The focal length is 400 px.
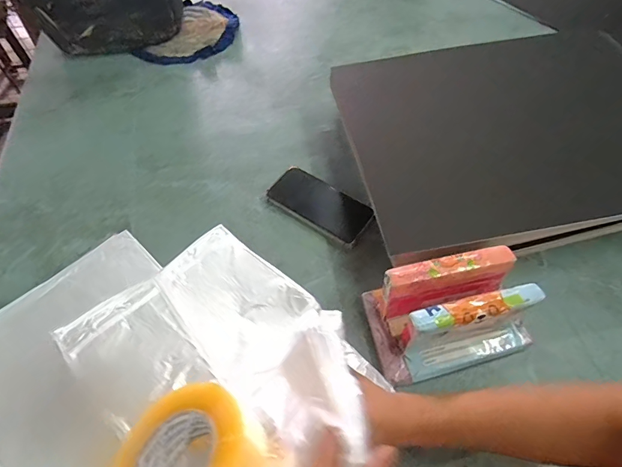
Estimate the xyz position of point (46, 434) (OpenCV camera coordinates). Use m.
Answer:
(-0.286, 0.217, 0.463)

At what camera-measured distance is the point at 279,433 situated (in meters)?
0.422

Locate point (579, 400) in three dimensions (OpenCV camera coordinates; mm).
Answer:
(224, 139, 340)

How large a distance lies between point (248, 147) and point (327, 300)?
316 millimetres

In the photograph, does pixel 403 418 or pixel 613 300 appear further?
pixel 613 300

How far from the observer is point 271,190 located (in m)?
0.660

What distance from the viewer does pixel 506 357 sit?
509 millimetres

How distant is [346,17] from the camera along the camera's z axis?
0.945 meters

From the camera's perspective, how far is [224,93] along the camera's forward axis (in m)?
0.804

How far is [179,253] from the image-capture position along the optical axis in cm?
60.9

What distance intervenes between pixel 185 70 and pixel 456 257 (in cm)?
69.0

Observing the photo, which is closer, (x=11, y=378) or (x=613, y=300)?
(x=11, y=378)

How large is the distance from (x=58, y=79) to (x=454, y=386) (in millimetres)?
932

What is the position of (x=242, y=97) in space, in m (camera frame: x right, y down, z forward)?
(-0.136, -0.272, 0.795)

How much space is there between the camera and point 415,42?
0.828m

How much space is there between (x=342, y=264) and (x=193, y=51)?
61.9 cm

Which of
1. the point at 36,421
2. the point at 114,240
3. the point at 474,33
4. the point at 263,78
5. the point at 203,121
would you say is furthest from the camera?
the point at 474,33

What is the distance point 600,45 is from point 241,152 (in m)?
0.655

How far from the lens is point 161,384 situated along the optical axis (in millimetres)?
473

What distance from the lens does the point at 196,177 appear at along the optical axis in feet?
2.231

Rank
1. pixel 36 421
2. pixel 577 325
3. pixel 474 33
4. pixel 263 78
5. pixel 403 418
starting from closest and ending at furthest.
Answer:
pixel 403 418, pixel 36 421, pixel 577 325, pixel 263 78, pixel 474 33

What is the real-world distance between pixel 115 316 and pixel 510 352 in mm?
497

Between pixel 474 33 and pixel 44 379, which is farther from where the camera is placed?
pixel 474 33
